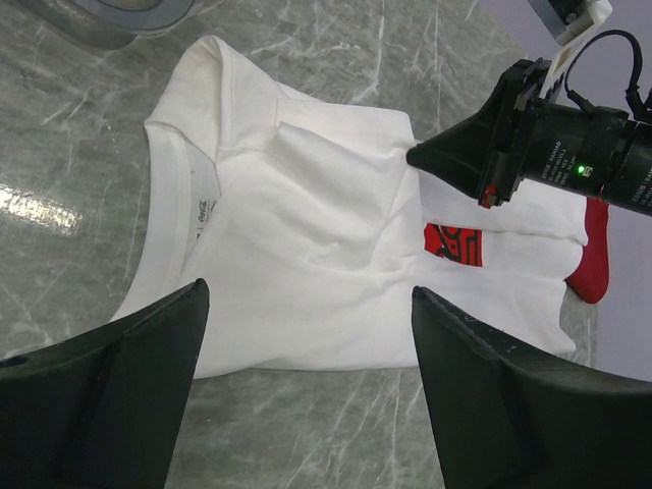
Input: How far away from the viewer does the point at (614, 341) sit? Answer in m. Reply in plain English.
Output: From where the picture was taken, the point at (614, 341) is about 0.737 m away.
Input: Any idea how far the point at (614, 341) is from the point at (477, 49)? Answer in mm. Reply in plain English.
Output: The point at (614, 341) and the point at (477, 49) are 587 mm apart.
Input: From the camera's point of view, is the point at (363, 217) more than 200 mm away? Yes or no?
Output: Yes
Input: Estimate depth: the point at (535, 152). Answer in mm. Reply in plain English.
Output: From the lens, the point at (535, 152) is about 282 mm away.
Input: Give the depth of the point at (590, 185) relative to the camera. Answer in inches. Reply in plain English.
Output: Measured from the camera, the point at (590, 185) is 10.8 in away.
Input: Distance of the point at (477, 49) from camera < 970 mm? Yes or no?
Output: Yes
